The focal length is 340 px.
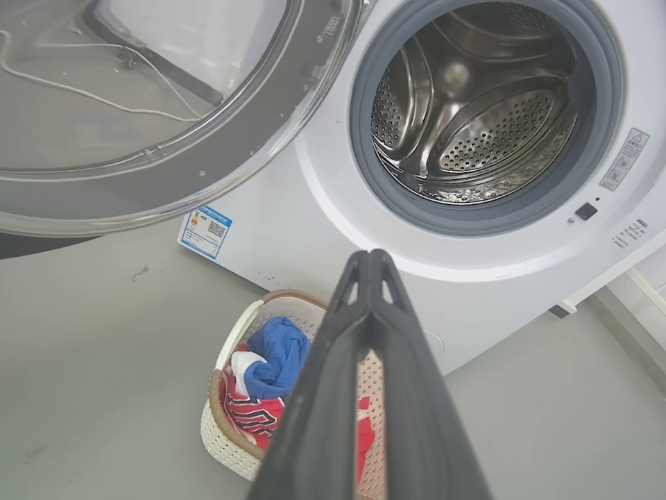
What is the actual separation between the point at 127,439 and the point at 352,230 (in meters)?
0.41

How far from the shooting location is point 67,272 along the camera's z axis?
0.57 m

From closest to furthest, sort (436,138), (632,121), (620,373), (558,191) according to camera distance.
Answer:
(632,121) → (558,191) → (436,138) → (620,373)

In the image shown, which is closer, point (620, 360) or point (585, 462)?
point (585, 462)

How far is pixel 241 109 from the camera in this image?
31.5 cm

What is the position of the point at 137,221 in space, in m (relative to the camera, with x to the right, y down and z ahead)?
(-0.149, -0.022, 0.278)

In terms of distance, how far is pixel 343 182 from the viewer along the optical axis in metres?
0.52

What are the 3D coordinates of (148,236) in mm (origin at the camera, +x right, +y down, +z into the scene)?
(-342, -26, 676)

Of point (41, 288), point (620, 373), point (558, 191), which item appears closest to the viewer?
point (558, 191)

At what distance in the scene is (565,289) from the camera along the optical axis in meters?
0.51

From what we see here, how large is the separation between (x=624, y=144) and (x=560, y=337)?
102.6 cm

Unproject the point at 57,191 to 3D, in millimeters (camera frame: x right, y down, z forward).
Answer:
(-187, -40, 248)

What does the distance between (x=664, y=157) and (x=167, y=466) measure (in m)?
0.75

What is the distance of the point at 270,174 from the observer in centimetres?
52.1

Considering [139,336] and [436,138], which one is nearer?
[139,336]

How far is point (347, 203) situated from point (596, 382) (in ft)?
3.88

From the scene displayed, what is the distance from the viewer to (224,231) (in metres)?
0.61

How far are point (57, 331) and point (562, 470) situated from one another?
1.05 metres

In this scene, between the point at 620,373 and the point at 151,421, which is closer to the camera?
the point at 151,421

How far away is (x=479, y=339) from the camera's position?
62.8cm

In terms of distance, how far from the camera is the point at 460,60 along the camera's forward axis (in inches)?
27.48

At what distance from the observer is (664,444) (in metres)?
1.02

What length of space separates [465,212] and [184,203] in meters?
0.40
